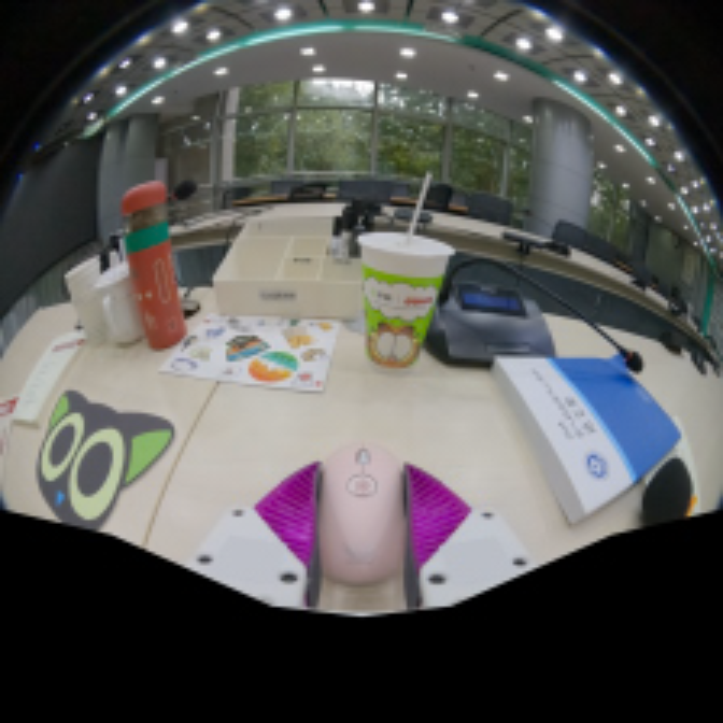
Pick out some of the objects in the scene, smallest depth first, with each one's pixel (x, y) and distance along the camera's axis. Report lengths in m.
- red bottle: [146, 227]; 0.224 m
- green paper cup: [401, 275]; 0.230 m
- sticker sheet: [250, 350]; 0.321 m
- beige storage box: [275, 266]; 0.407 m

